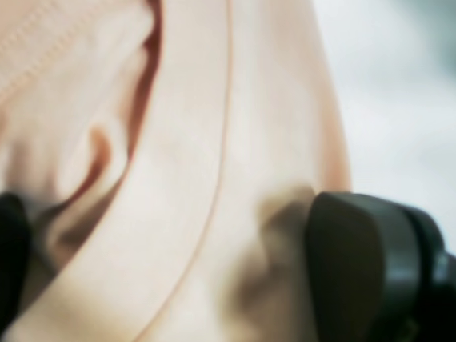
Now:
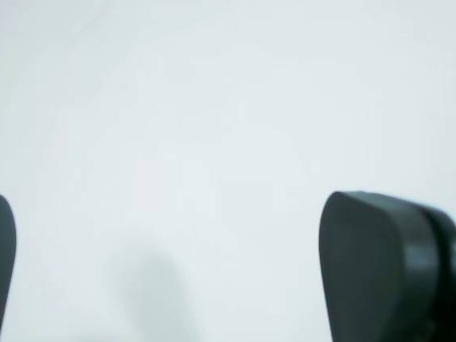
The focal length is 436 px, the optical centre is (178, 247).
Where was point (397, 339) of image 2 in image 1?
on the gripper
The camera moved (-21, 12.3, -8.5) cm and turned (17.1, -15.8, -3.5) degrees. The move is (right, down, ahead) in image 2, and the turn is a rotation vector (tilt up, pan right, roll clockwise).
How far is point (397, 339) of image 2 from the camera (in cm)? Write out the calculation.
Same point in image 1: it moves with the camera, so can't triangulate
Estimated depth ≈ 7.2 cm
